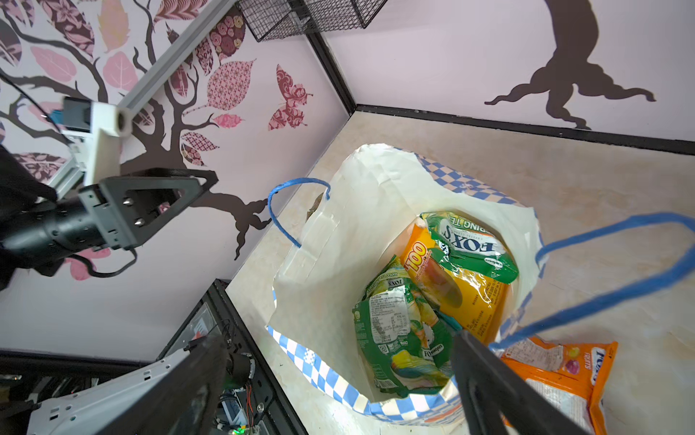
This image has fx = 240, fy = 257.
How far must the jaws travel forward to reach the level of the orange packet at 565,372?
11.8 cm
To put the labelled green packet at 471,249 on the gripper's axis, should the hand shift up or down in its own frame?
Down
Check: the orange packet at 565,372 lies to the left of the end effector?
No
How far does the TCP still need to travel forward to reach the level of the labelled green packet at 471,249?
21.5 cm
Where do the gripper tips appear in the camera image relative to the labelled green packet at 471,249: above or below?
Below
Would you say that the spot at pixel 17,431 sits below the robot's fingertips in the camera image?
Yes
